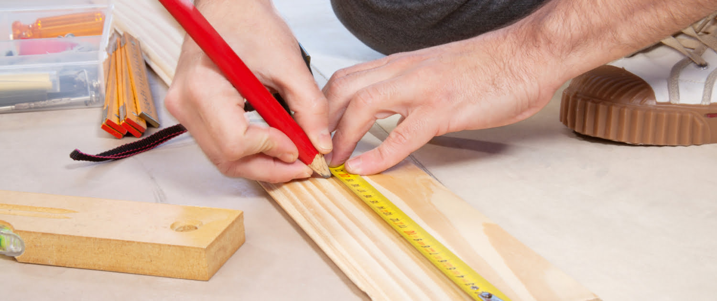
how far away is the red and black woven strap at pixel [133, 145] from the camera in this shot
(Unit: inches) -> 27.3
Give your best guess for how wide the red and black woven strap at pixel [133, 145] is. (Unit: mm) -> 10
